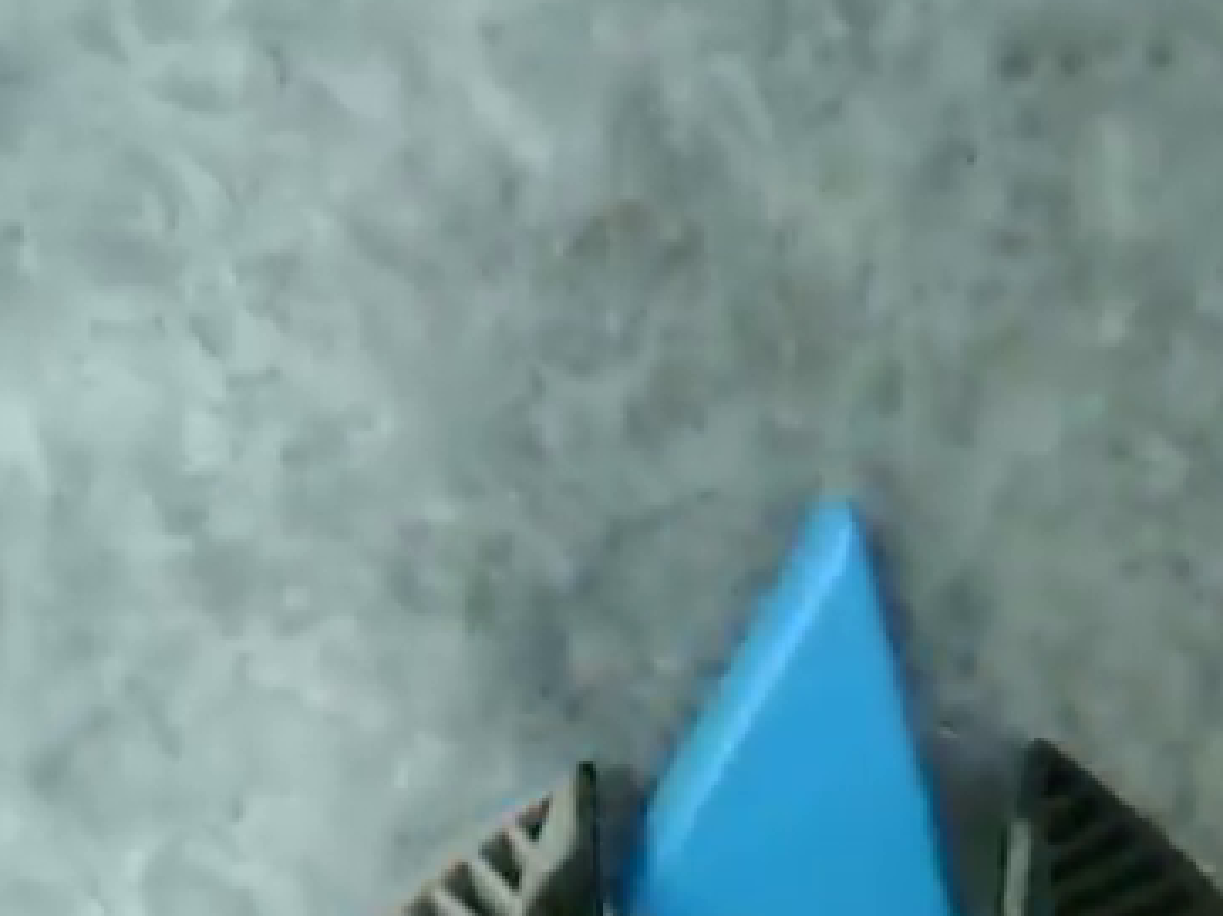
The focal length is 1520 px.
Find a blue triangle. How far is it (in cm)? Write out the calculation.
Location: (813, 813)
Edges: (620, 861), (932, 788)
Apparent span = √((932 - 620)² + (861 - 788)²) = 320 px
Actual span ≈ 2.5 cm
Depth = focal length × actual span / apparent span = 1520 × 2.5 / 320 = 11.9 cm
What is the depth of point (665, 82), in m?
0.103
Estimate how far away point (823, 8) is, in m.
0.103
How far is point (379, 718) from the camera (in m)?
0.115
